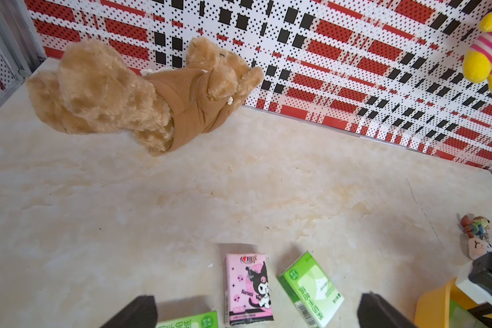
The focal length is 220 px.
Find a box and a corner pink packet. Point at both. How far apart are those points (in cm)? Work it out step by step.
Box: pixel (315, 296), depth ≈ 27.7 cm
Corner pink packet: pixel (247, 292), depth ≈ 25.7 cm
Offset across the image ≈ 8.6 cm
Depth offset = 27.7 - 25.7 = 2.0 cm
Straight-line distance = √(offset across the image² + depth offset²) = √(8.6² + 2.0²) = 8.8 cm
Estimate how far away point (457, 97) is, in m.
0.520
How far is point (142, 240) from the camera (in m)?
0.280
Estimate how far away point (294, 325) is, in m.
0.279
